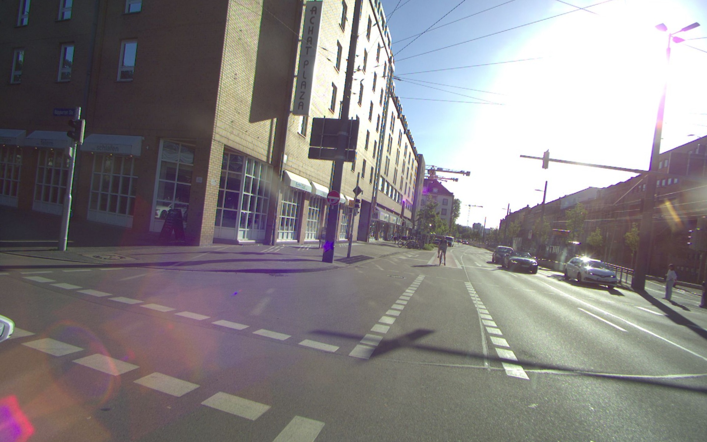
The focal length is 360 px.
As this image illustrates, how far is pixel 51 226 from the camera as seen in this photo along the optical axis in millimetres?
13258

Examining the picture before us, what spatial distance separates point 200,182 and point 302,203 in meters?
9.15

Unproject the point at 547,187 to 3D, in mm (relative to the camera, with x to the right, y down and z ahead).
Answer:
(23824, -5178, 45096)

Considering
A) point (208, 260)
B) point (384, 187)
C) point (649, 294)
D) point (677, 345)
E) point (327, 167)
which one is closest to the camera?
point (677, 345)

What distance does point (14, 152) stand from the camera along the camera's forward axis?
18033 millimetres

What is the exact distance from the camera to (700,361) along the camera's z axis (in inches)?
252

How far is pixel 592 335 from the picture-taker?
7.40 meters

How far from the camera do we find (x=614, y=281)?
19963mm

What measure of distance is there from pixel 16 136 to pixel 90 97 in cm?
496

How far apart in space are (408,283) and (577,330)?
5.73 metres

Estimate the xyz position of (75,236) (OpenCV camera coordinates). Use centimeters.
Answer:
(-916, 17, 1191)

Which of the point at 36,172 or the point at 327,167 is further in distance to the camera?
the point at 327,167

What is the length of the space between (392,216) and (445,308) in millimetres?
46158

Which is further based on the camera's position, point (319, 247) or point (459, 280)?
point (319, 247)

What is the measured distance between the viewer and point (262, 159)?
55.8 feet

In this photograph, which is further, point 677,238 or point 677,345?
point 677,238

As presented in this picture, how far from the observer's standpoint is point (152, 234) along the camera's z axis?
14.5 metres

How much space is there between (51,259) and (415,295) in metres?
8.84

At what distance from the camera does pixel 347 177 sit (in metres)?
30.4

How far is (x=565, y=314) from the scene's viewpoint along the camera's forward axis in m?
9.68

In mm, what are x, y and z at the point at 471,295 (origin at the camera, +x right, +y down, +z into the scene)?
(3623, 1941, 11332)

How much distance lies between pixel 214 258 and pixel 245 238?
5390 millimetres

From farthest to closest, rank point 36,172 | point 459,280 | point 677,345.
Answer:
point 36,172 → point 459,280 → point 677,345
